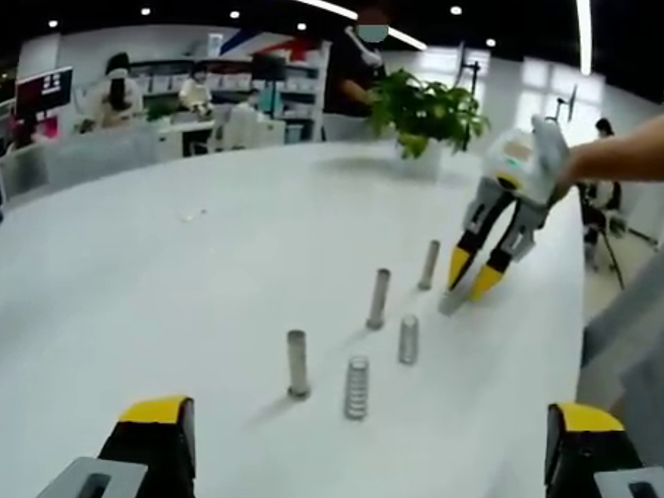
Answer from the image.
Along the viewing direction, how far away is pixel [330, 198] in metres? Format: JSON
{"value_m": 0.63}
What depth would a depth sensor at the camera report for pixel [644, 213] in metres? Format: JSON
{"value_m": 2.71}
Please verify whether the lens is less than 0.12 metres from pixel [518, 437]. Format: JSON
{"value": false}
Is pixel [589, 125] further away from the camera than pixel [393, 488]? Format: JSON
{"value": true}
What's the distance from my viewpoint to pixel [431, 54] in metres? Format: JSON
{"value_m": 4.19}
